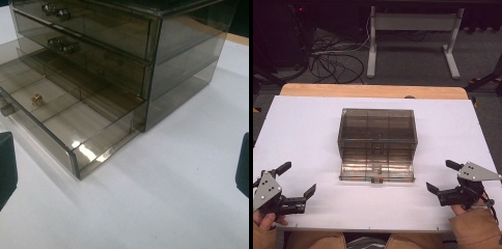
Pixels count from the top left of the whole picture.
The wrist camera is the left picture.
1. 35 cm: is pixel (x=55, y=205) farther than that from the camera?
no
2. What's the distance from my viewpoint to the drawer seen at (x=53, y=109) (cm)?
23.3 cm
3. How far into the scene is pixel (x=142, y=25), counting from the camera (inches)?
6.3 in
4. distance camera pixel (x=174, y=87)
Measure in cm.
22.0 cm
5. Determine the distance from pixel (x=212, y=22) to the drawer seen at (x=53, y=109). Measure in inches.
6.8 in
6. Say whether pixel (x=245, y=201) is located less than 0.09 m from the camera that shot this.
no
